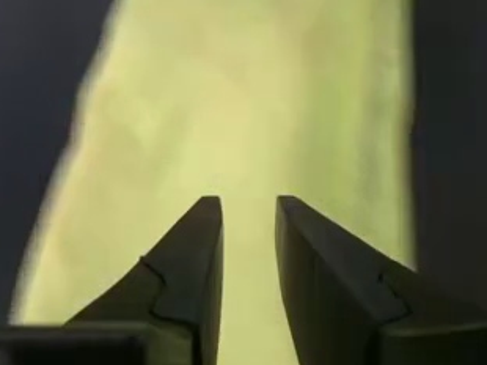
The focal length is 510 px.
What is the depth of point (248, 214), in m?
0.202
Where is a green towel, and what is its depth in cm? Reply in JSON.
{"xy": [242, 104], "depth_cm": 22.7}
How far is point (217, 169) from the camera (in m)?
0.215
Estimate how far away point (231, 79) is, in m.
0.236
